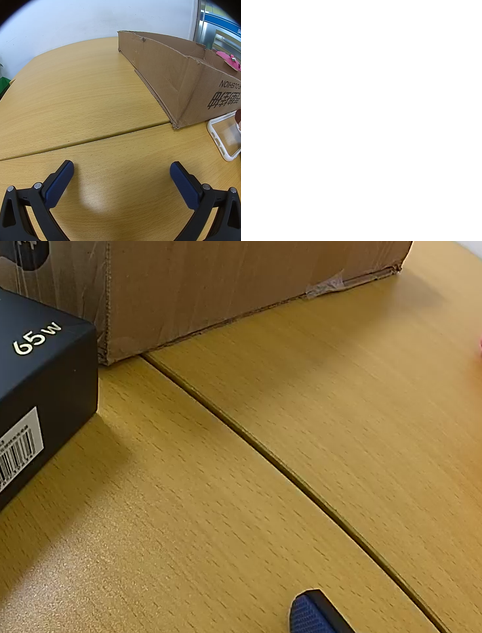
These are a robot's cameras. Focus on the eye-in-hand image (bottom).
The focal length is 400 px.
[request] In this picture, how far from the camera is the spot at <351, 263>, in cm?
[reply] 26.3
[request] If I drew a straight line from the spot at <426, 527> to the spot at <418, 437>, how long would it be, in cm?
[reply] 5.3
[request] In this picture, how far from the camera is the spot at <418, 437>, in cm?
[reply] 19.1
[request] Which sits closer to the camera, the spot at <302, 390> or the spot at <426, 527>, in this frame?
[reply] spot at <426, 527>
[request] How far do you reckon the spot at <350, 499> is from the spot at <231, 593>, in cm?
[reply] 6.3
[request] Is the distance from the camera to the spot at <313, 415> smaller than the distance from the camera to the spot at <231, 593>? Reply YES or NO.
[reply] NO.
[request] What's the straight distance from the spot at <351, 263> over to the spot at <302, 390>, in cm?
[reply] 13.5
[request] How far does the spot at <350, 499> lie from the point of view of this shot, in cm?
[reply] 15.3
